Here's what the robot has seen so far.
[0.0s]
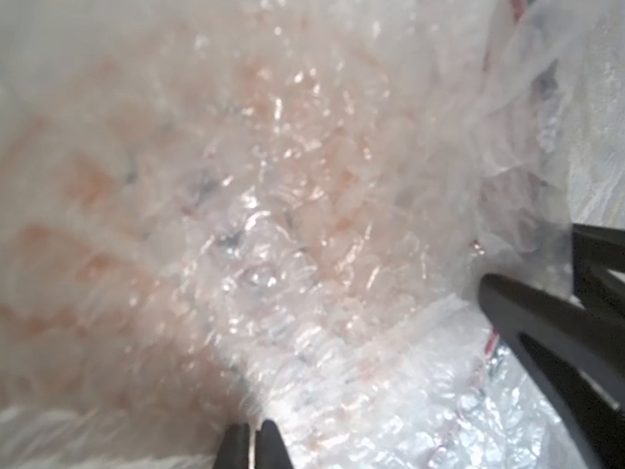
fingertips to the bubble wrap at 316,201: Right 1 centimetre, up 5 centimetres, forward 1 centimetre.
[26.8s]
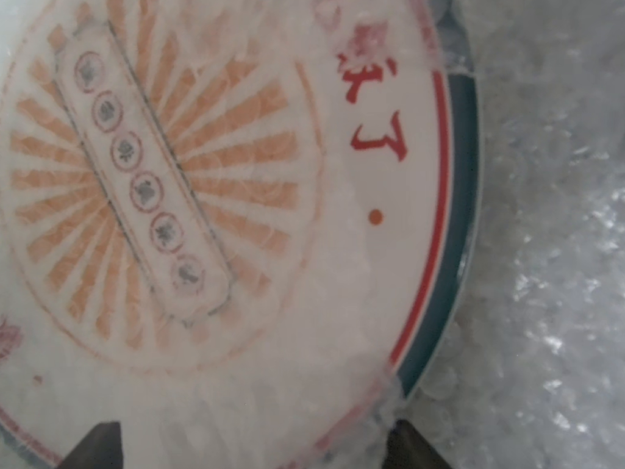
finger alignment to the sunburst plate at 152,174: Left 3 centimetres, up 4 centimetres.
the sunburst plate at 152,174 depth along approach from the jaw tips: 4 centimetres.
